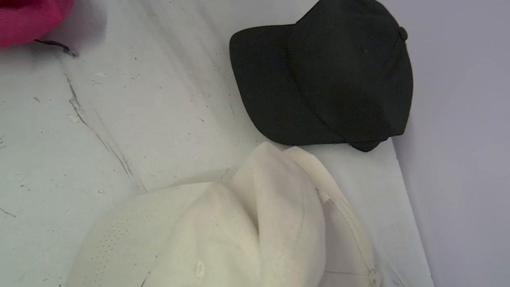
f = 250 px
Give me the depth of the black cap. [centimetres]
29.4
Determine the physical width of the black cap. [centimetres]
20.7
